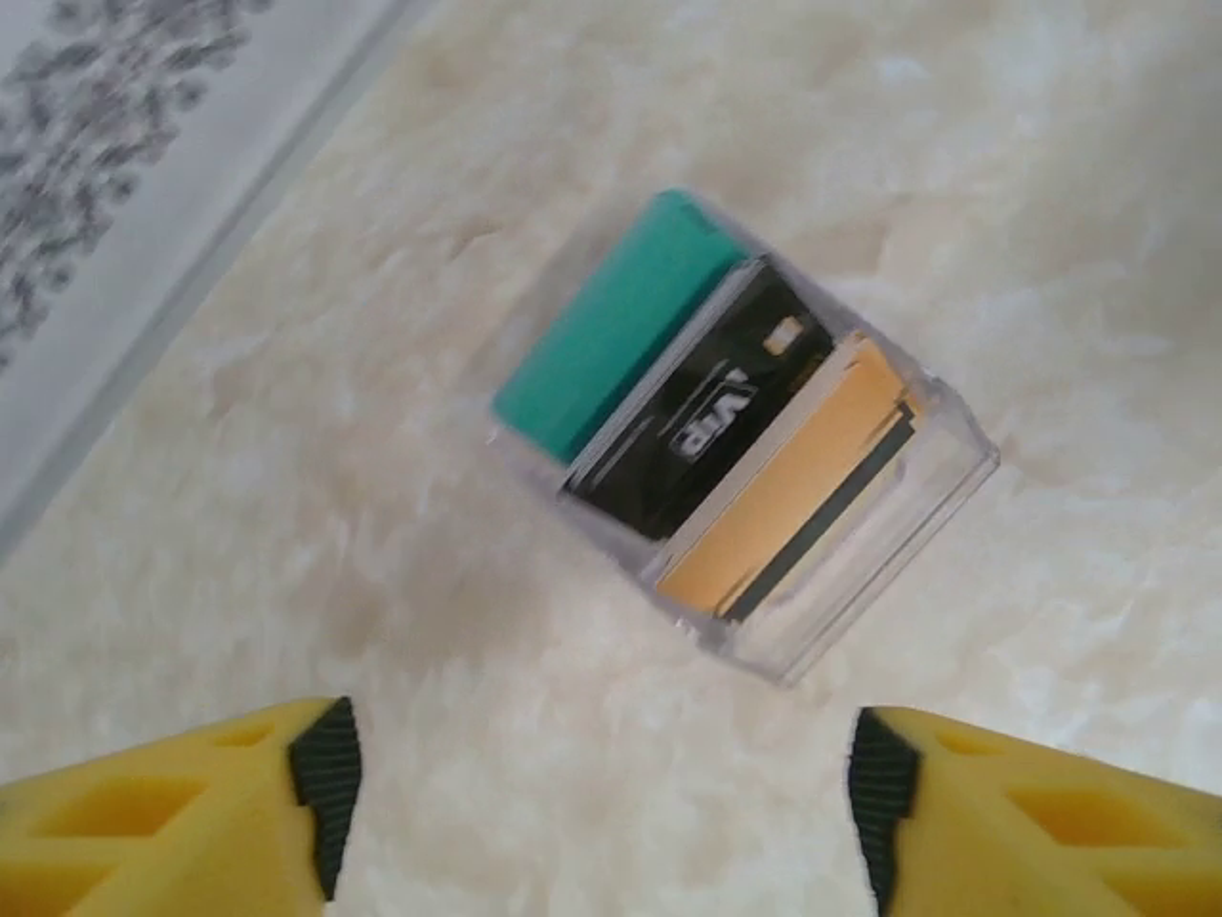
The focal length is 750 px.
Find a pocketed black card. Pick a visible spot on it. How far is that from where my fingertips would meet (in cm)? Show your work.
Where the fingertips would meet: pixel (604, 739), depth ≈ 9.4 cm
Pocketed black card: pixel (766, 344), depth ≈ 22.8 cm
Forward = object depth - fingertip depth = 22.8 - 9.4 = 13.4 cm
Right of the fingertips ≈ 5.0 cm
Down from the fingertips ≈ -7.1 cm
Total distance = √(forward² + right² + down²) = √(13.4² + 5.0² + (-7.1)²) = 16.0 cm
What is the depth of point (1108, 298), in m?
0.23
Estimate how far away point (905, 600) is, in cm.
24.6
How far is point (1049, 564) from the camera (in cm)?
23.1
